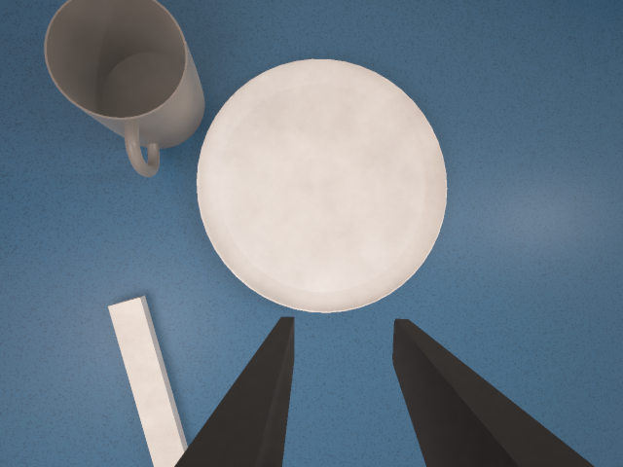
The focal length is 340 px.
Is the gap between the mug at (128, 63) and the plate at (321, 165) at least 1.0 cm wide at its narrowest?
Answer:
yes
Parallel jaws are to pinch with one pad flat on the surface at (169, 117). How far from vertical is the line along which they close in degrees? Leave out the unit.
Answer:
90
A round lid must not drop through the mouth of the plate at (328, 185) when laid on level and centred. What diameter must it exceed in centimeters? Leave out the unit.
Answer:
25.0
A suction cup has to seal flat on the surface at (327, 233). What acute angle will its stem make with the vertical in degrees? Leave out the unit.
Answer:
0
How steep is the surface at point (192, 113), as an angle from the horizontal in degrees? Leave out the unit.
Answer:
88
